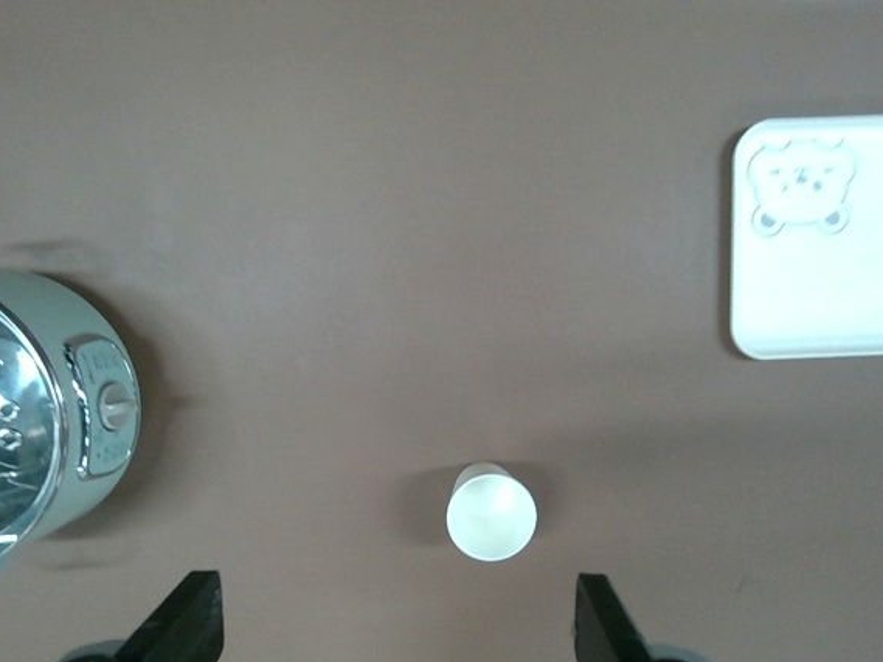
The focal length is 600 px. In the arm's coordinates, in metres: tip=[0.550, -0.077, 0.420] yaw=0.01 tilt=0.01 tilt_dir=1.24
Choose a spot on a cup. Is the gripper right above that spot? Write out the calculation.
Cup: pixel (491, 515)
Going straight down, the gripper lands at: (424, 409)
Offset right in the image ~ 0.056 m
Offset up in the image ~ -0.083 m
Image right, in the arm's axes = (cos(yaw), sin(yaw)) = (cos(0.01), sin(0.01)) = (1.000, 0.010)
Image up, in the arm's axes = (-sin(yaw), cos(yaw)) = (-0.010, 1.000)
Move = offset right * image right + offset up * image up = 0.056 * (1.000, 0.010) + (-0.083) * (-0.010, 1.000) = (0.057, -0.082) m
New position = tip + move = (0.550, -0.077) + (0.057, -0.082) = (0.607, -0.159) m
Distance to move = sqrt(0.057**2 + (-0.082)**2) = 0.100 m
Lined up (within 0.02 m)? 0.100 >= 0.02, so no
